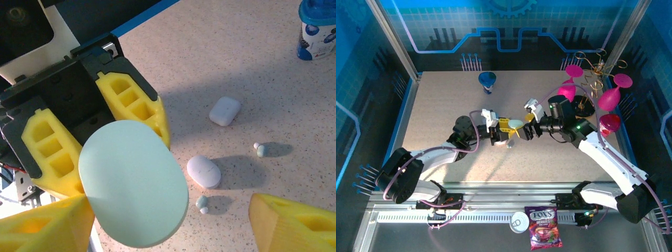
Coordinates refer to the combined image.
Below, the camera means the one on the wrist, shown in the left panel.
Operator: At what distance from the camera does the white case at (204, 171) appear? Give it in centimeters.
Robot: 32.3 centimeters
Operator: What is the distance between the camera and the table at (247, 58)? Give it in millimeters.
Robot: 458 millimeters
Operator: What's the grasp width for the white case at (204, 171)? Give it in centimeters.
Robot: 4.1 centimeters
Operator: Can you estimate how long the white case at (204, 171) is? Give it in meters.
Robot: 0.060 meters
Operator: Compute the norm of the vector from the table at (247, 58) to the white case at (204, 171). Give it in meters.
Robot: 0.288 meters
